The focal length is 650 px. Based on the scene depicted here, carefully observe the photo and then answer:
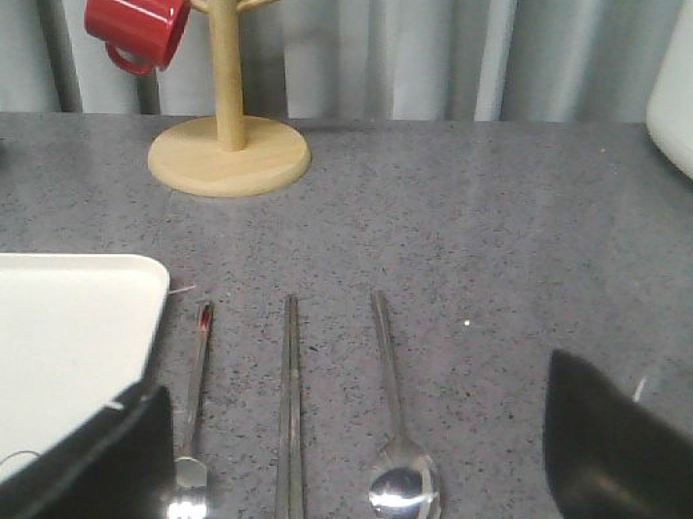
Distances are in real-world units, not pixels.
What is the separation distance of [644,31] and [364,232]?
0.397 meters

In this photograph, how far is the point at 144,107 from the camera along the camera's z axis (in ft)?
2.346

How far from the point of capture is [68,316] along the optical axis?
43.1 cm

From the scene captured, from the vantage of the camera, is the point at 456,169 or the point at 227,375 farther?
the point at 456,169

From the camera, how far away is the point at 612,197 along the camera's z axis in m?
0.587

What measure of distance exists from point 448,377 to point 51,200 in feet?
1.178

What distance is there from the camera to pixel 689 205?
58.0 cm

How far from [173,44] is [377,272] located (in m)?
0.267

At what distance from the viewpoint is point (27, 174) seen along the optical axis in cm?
57.9

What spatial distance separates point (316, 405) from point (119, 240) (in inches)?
8.76

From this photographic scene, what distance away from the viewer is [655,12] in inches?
26.24

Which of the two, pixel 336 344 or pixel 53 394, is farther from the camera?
pixel 336 344

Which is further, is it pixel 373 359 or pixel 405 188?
pixel 405 188

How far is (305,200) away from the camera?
563 mm

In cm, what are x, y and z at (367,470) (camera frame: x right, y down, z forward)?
(1.1, 11.0, 34.6)

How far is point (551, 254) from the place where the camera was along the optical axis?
0.510 metres

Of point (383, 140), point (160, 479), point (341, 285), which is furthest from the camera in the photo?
point (383, 140)

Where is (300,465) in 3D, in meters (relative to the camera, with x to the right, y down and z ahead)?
(-0.024, 0.107, 0.346)

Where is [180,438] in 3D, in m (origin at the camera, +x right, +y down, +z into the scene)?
(-0.089, 0.096, 0.358)

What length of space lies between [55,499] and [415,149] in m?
0.600

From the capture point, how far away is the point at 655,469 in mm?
81

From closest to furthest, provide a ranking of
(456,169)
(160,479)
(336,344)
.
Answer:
(160,479), (336,344), (456,169)

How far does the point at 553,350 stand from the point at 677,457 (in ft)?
1.159
